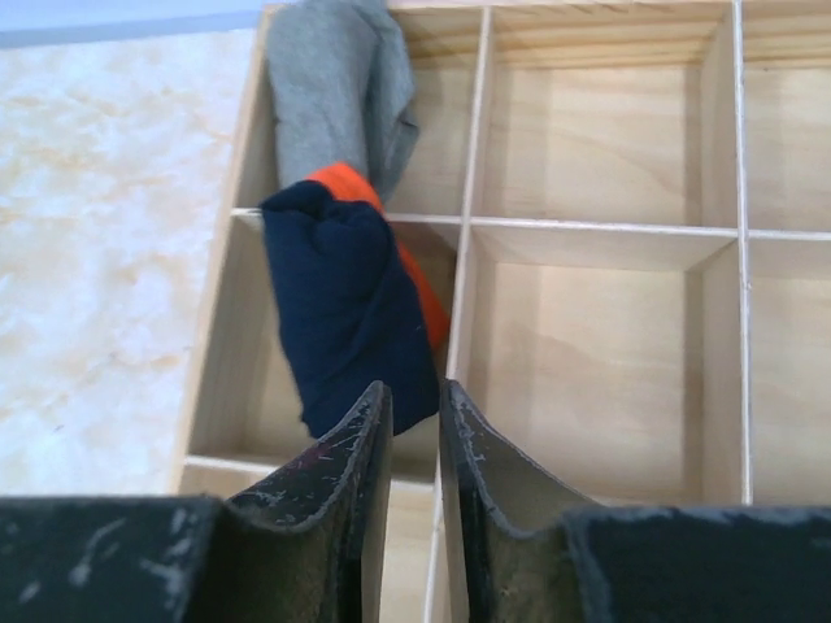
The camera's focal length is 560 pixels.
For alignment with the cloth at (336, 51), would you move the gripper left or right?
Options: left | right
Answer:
left
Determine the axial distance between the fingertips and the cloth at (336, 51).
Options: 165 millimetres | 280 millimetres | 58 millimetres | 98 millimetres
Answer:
165 millimetres
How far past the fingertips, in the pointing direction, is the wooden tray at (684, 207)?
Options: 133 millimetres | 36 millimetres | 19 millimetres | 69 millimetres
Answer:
133 millimetres
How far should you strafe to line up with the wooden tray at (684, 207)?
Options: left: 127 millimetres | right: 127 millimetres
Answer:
right: 127 millimetres
